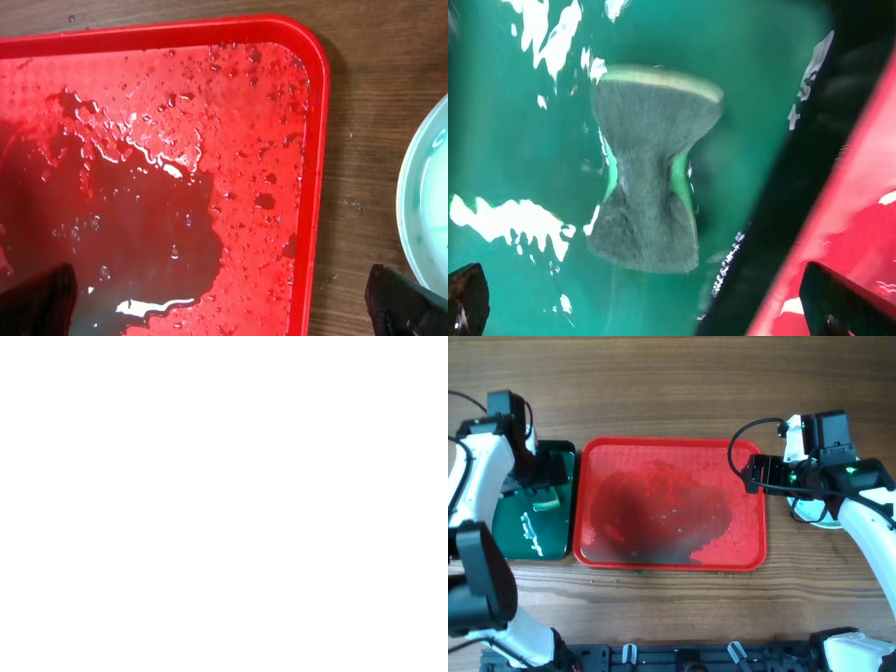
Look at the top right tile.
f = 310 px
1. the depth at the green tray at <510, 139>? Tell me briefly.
The green tray at <510, 139> appears at a camera distance of 15.6 centimetres.
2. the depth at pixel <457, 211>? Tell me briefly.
Pixel <457, 211> appears at a camera distance of 16.7 centimetres.
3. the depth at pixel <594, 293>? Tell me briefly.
Pixel <594, 293> appears at a camera distance of 18.9 centimetres.
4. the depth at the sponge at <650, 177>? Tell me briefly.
The sponge at <650, 177> appears at a camera distance of 13.1 centimetres.
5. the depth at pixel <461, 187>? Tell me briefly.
Pixel <461, 187> appears at a camera distance of 16.3 centimetres.
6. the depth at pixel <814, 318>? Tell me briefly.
Pixel <814, 318> appears at a camera distance of 9.2 centimetres.
